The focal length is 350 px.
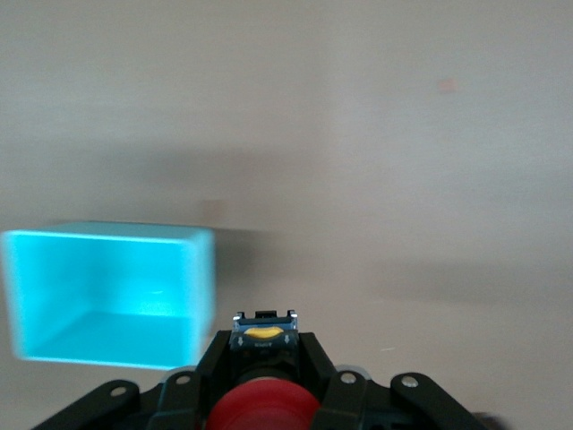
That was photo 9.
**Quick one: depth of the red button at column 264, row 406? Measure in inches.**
4.0 inches.

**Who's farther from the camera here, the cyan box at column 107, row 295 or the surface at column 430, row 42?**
The cyan box at column 107, row 295.

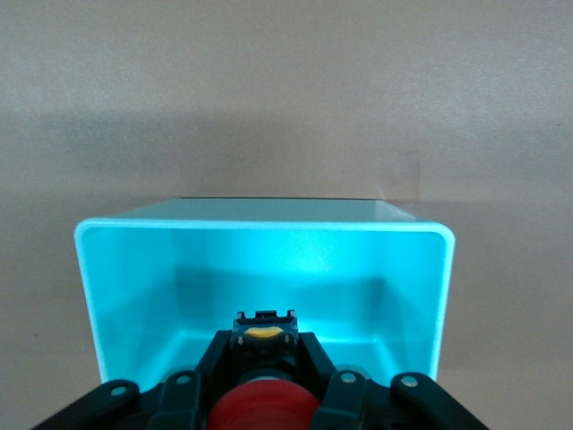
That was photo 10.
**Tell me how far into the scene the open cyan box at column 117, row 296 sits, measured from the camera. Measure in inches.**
6.4 inches.

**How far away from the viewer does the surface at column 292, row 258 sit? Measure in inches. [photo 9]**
13.0 inches.

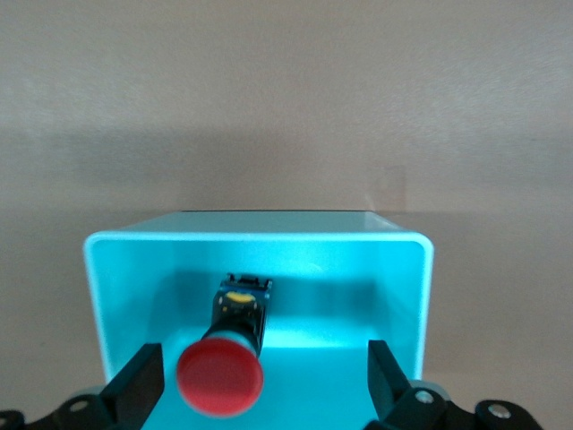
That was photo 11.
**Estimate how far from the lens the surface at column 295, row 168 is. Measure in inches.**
8.2 inches.

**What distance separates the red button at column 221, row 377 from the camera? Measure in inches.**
6.0 inches.

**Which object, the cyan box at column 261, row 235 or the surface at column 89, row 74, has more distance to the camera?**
The surface at column 89, row 74.

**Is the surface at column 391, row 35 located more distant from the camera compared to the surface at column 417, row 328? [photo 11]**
Yes.

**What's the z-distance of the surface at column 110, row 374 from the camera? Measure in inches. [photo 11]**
6.4 inches.

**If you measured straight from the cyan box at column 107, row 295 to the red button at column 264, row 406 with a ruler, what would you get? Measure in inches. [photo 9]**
12.0 inches.

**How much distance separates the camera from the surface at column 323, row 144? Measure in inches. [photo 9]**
12.2 inches.

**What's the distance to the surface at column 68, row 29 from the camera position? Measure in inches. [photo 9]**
11.9 inches.

